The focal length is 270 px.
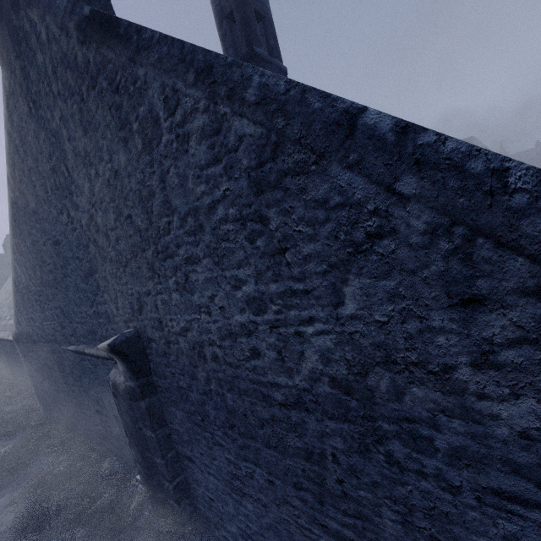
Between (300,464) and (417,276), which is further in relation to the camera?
(300,464)

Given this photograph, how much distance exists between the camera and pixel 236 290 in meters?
2.35

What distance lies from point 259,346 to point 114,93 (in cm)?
300

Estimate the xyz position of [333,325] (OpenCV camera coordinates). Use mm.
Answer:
(420, 363, 1803)

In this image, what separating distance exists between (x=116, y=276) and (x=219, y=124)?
3.02 metres

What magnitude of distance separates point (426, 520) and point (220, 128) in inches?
119

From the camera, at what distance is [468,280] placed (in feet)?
4.16

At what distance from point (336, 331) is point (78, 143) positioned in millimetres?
4258

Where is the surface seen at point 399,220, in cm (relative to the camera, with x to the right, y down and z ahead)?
(66, -26, 139)

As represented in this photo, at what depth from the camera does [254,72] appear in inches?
71.7

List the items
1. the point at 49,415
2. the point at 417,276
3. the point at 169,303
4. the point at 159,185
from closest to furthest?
the point at 417,276, the point at 159,185, the point at 169,303, the point at 49,415

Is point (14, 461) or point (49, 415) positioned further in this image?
point (49, 415)

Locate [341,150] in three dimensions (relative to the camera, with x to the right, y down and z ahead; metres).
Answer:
(0.39, -0.67, 1.50)

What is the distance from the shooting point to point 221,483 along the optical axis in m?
3.50

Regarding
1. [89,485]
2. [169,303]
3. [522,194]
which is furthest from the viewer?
[89,485]

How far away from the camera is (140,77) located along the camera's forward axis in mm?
2494

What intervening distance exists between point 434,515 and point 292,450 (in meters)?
1.11

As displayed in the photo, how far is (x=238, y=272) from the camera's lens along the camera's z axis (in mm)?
2275

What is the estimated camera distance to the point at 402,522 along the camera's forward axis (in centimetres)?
185

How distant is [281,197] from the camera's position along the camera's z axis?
71.7 inches

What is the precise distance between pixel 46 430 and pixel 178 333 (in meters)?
8.58

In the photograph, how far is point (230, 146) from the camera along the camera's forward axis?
200 centimetres

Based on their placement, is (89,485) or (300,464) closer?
(300,464)
